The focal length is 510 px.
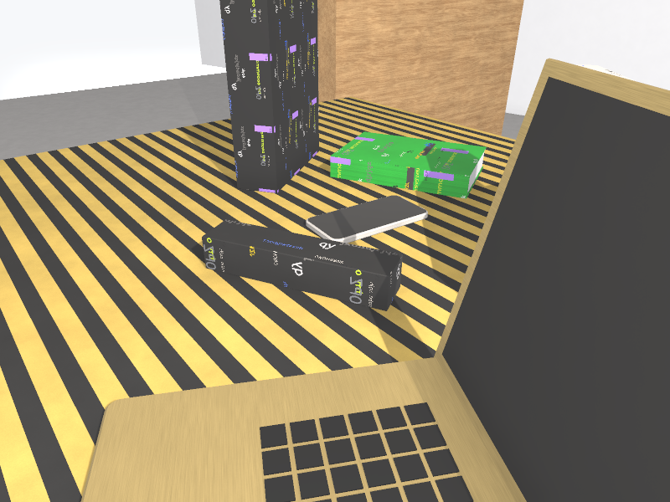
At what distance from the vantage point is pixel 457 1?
1.612 meters

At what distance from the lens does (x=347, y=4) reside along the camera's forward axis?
4.432 feet

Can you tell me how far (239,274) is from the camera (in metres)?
0.498

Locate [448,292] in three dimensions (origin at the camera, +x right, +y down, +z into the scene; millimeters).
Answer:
(107, 39, 477)

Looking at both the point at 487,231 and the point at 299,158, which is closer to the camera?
the point at 487,231

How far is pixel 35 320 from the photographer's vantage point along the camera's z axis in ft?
1.431

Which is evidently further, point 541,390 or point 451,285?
point 451,285

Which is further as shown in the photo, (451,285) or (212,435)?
(451,285)

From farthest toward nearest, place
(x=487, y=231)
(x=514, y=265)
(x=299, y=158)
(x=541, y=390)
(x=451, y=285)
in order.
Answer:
(x=299, y=158)
(x=451, y=285)
(x=487, y=231)
(x=514, y=265)
(x=541, y=390)

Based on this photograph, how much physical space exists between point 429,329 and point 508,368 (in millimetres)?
137

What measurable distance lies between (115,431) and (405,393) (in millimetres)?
188

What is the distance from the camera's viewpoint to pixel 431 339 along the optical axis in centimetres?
41.6

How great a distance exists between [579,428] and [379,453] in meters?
0.115

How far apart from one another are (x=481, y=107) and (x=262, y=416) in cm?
181.3

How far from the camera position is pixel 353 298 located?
1.498 ft

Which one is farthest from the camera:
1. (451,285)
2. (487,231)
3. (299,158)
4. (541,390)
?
(299,158)

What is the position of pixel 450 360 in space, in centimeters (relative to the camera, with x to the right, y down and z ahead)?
(8.2, 7.7, 35.6)

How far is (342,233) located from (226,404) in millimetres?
271

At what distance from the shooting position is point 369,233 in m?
0.572

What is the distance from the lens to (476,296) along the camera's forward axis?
33.2 centimetres

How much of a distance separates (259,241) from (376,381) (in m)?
0.193

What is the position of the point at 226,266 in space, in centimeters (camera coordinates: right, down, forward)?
(-10.7, 1.5, 50.0)

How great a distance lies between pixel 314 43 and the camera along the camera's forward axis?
0.745 metres
